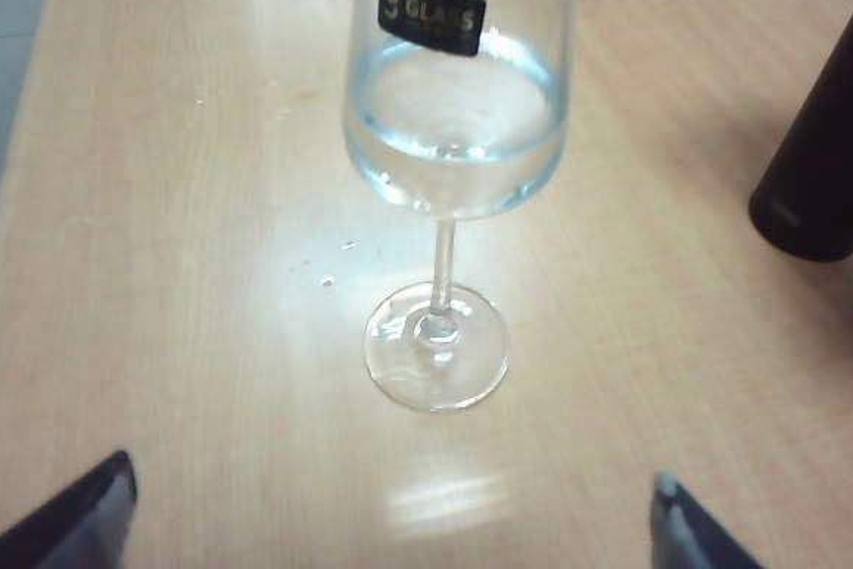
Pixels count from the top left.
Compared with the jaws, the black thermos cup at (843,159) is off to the right.
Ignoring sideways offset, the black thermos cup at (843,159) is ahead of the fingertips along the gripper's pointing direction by 0.26 metres.
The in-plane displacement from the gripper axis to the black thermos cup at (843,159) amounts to 0.21 metres right and 0.06 metres down.
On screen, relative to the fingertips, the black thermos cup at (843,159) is higher.
